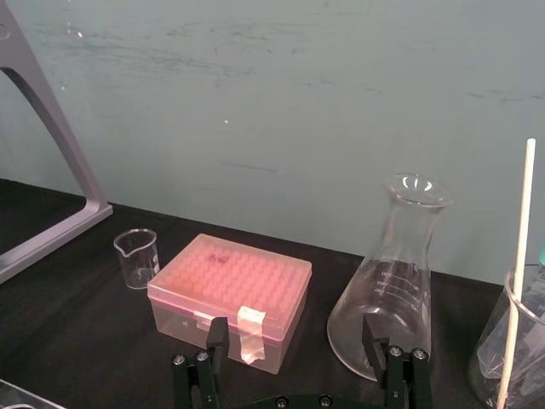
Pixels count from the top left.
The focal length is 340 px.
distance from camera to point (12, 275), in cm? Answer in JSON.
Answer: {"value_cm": 33.8}
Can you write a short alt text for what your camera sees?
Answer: Lab glassware and a pipette tip box sit on a black surface in front of a grey-green wall.
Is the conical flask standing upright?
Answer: Yes, it's upright.
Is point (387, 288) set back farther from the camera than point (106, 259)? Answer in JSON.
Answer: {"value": false}
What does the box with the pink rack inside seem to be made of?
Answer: Translucent plastic
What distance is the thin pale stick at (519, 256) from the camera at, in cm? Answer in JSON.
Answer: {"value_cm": 23.5}
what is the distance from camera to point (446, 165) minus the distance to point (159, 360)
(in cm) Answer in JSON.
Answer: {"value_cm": 30.2}
